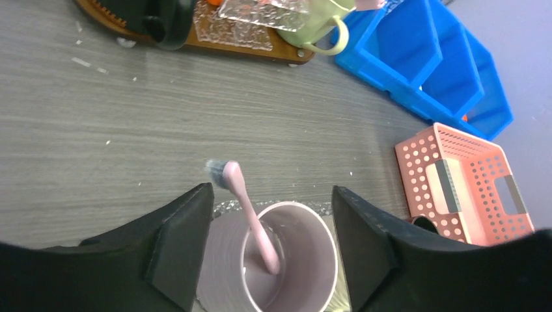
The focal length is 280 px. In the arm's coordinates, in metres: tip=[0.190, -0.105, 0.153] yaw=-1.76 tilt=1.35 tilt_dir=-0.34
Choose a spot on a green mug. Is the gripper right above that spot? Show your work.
Green mug: at (325, 19)
Spot straight below the gripper: (184, 231)
Gap right in the picture ≈ 0.107 m
Gap up in the picture ≈ 0.251 m
Picture right, in the arm's axes = (cos(yaw), sin(yaw)) = (cos(-1.76), sin(-1.76)) = (-0.188, -0.982)
Picture up, in the arm's axes = (-sin(yaw), cos(yaw)) = (0.982, -0.188)
Move = gap right × picture right + gap up × picture up = 0.107 × (-0.188, -0.982) + 0.251 × (0.982, -0.188) = (0.226, -0.152) m
New position = tip + move = (0.190, -0.105) + (0.226, -0.152) = (0.416, -0.257) m
Length of the move = √(0.226² + (-0.152)²) = 0.272 m
Lined up (within 0.02 m)? 0.272 ≥ 0.02, so no
